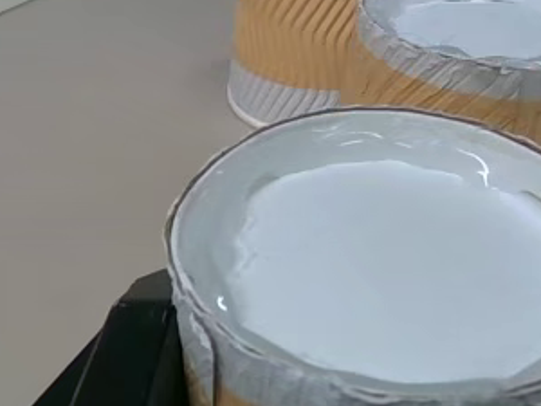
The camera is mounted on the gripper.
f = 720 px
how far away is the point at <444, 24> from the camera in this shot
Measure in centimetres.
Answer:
Maybe 13.6 cm.
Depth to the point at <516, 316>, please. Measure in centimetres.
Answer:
The point at <516, 316> sits about 7.1 cm away.
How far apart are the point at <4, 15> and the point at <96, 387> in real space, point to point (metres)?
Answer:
It comes to 0.320 m.
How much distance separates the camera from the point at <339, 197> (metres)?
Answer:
Depth: 0.089 m.
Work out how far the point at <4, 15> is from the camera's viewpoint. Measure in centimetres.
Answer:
About 35.1 cm from the camera.
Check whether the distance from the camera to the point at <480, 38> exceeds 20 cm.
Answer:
nope
